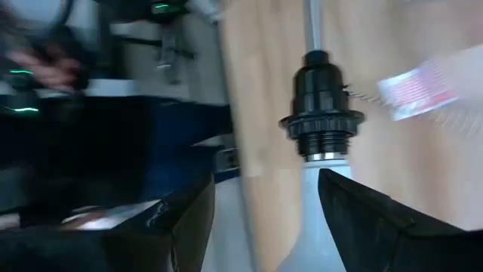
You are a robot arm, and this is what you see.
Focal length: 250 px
The metal stem at pixel 315,32: still ahead of the fingertips after they advance 10 centimeters in the direction they face? Reply YES or NO. YES
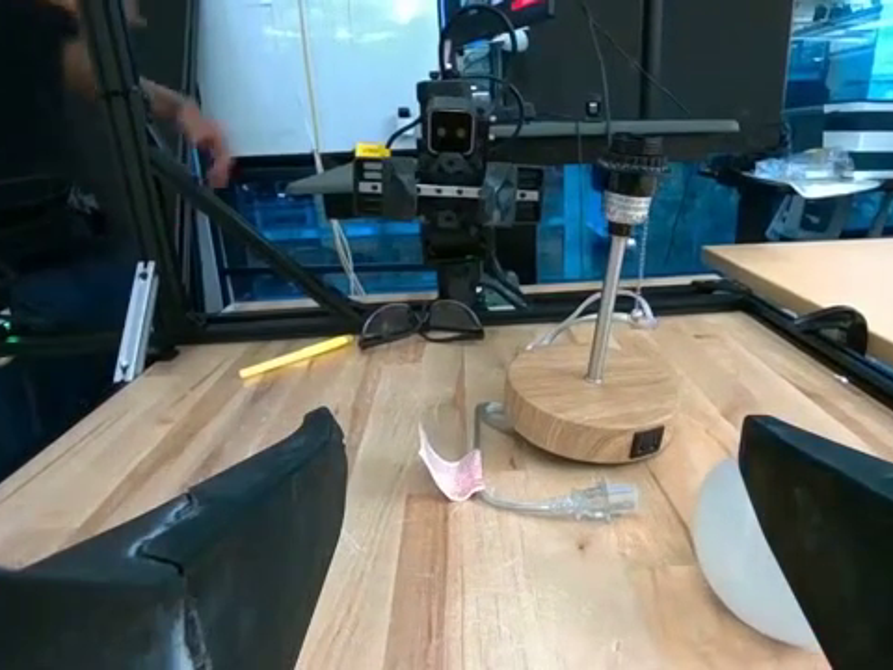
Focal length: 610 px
The metal stem at pixel 599,350: still ahead of the fingertips after they advance 65 centimeters in the direction they face? Reply YES or NO. NO
